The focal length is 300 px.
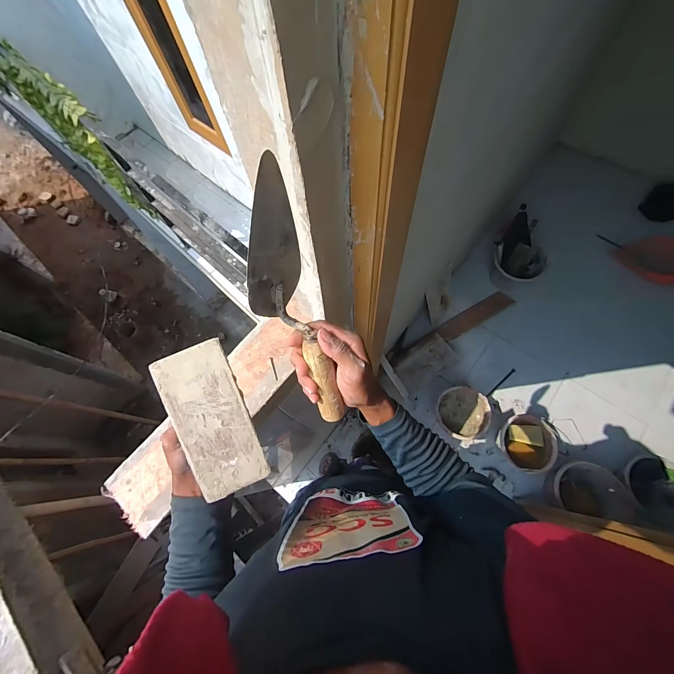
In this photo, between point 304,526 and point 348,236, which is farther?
point 348,236

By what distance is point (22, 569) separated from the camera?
4.266 feet

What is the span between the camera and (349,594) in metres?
0.224

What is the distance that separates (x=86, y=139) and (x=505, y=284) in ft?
7.657

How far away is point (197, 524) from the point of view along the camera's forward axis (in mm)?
389

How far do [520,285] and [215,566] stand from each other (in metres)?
1.772

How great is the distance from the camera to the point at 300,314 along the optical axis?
0.631 m

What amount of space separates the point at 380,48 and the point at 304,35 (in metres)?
0.055

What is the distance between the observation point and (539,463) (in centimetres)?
125.4

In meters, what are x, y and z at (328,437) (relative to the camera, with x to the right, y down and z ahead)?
(-0.040, 0.496, 1.469)

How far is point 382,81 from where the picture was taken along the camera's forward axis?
0.236 metres

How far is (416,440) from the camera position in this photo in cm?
41.2

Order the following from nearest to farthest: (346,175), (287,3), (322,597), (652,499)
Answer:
(287,3), (322,597), (346,175), (652,499)

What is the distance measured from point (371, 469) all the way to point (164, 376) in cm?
46.0

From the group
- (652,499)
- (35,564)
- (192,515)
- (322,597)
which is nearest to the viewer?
(322,597)

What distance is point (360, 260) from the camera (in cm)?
46.3

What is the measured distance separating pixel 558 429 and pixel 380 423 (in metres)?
1.390

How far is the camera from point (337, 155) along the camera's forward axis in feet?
1.055

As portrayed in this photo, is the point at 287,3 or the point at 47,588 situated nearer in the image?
the point at 287,3

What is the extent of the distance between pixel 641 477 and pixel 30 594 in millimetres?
2544

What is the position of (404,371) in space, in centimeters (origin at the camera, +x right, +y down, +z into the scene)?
(34.9, 17.9, 154.9)

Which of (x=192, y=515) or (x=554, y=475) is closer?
(x=192, y=515)

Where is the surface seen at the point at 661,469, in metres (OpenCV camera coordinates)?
(1.208, 0.494, 1.113)
